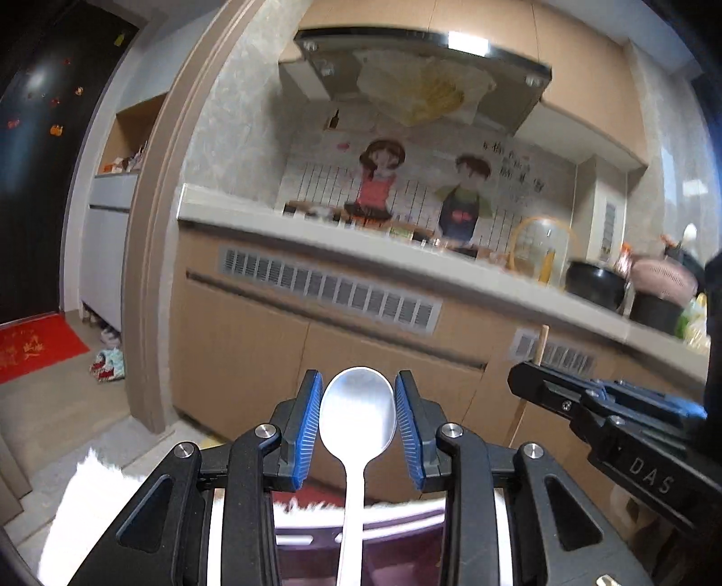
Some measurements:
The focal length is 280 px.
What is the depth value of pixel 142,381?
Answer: 71.9 centimeters
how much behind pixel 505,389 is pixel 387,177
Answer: 53.7 centimeters
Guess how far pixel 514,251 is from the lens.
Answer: 106.5 centimeters
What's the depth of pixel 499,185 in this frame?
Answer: 104.8 centimeters
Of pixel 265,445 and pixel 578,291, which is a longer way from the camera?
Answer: pixel 578,291
